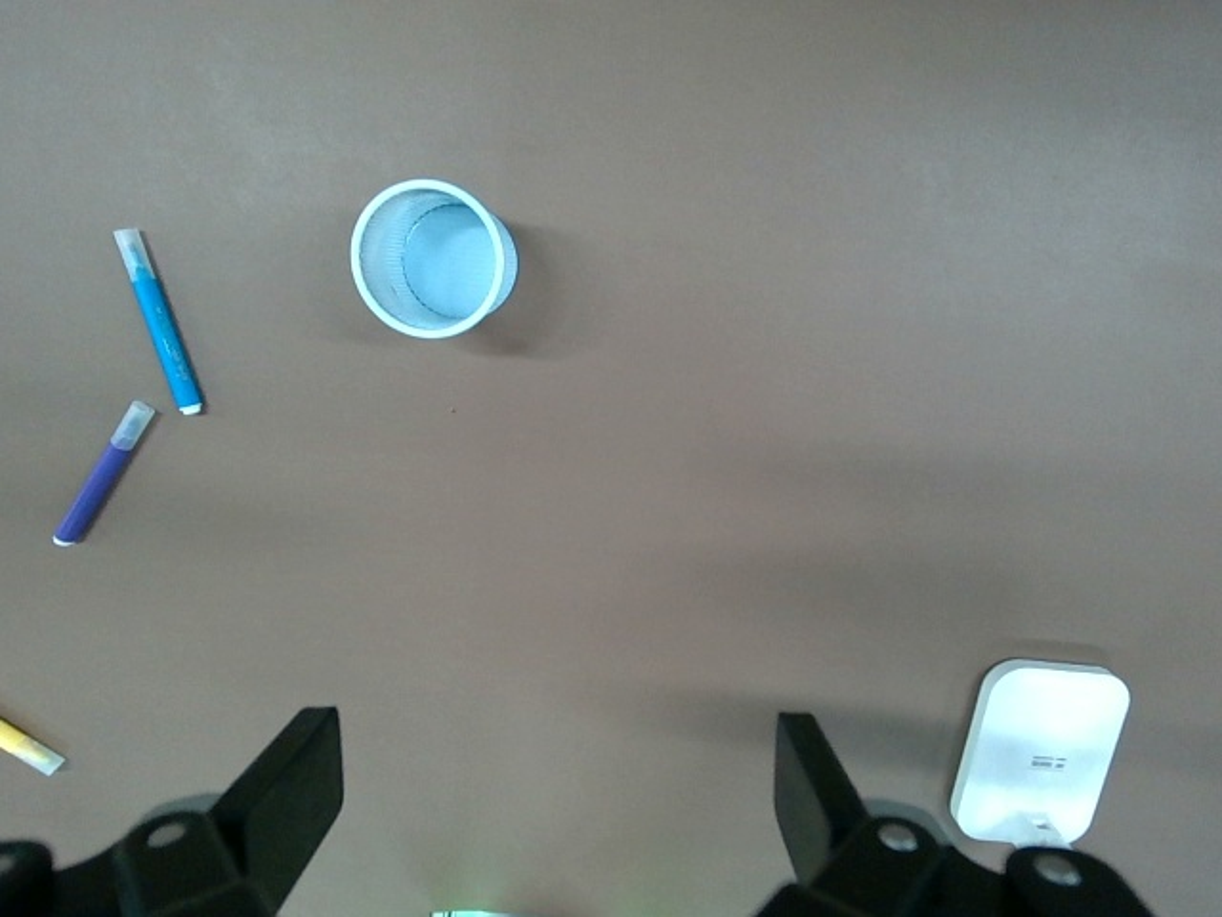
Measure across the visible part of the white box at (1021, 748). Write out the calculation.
True size ≈ 12.8 cm
Opposite edges: (965, 734), (1109, 772)
Apparent size = √((1109 - 965)² + (772 - 734)²) = 149 px
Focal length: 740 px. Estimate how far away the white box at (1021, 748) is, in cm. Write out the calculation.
Depth = focal length × true size / apparent size = 740 × 12.8 / 149 = 63.6 cm
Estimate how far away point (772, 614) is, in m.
0.595
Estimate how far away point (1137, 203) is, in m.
0.521
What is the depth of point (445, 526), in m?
0.573
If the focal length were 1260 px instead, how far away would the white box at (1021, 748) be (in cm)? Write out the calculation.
Depth = focal length × true size / apparent size = 1260 × 12.8 / 149 = 108.2 cm
